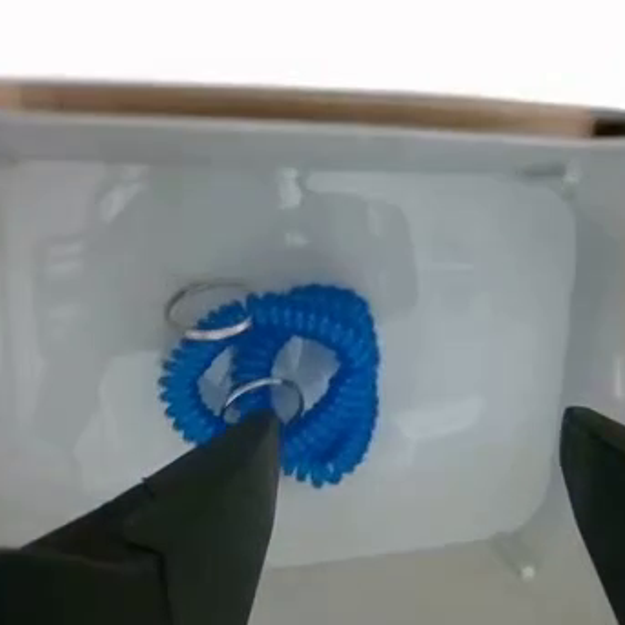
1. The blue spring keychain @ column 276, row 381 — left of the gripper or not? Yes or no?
Yes.
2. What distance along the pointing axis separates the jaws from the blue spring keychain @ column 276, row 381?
2.1 in.
